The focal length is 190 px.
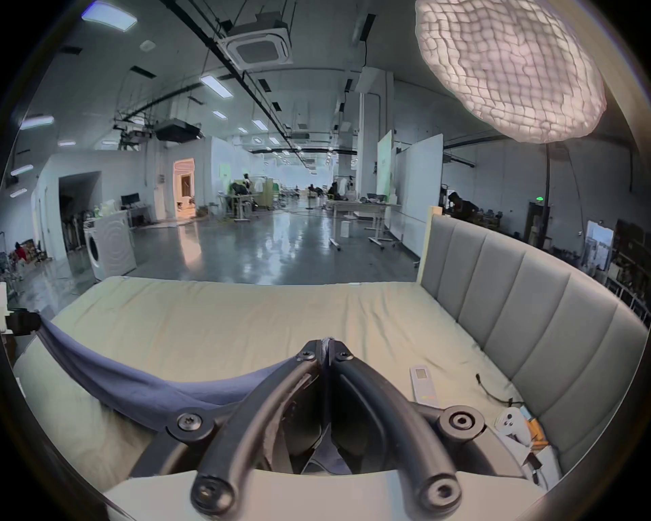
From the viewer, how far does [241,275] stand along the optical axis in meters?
2.007

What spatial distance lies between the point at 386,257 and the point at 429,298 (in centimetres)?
192.1

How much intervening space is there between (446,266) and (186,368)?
966mm

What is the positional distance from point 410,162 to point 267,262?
112.01 inches

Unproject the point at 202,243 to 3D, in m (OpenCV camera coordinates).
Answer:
(-2.346, -0.329, 3.195)

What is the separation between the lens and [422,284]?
34.06 inches

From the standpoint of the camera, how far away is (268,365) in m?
0.434

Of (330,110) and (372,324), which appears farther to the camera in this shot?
(330,110)

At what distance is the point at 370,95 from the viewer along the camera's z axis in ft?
14.133

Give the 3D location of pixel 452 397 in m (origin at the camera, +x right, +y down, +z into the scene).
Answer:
(0.295, 0.320, 0.309)

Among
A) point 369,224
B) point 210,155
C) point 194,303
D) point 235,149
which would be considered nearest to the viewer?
point 194,303

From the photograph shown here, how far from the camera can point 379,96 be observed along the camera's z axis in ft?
14.038

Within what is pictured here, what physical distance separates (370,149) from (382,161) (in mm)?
1718

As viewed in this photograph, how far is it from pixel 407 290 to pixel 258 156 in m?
7.640

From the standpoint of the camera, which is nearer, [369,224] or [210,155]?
[369,224]

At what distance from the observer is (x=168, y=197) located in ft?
18.639

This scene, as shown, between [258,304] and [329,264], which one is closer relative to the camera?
[258,304]

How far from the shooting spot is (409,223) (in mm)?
3020

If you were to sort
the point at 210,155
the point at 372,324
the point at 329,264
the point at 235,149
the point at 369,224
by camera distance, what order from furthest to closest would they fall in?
the point at 235,149 > the point at 210,155 > the point at 369,224 > the point at 329,264 > the point at 372,324

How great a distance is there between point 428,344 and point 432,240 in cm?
50.7

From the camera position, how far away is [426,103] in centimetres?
478.4

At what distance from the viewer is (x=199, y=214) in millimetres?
6116

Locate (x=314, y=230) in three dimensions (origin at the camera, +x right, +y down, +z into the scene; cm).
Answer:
(-22.8, -62.9, 398.3)
